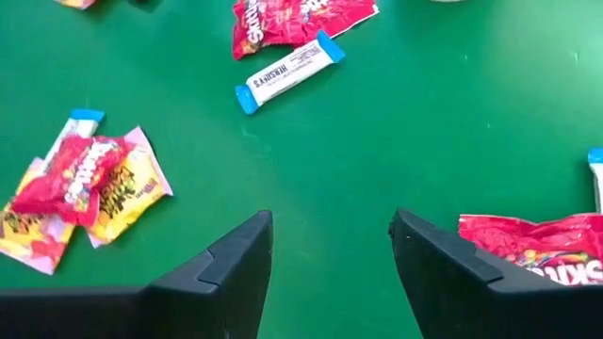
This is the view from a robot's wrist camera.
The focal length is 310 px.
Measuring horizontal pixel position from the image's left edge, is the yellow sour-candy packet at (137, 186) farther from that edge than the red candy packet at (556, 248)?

No.

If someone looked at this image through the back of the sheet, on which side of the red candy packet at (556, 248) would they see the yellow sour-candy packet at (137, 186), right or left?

Right.

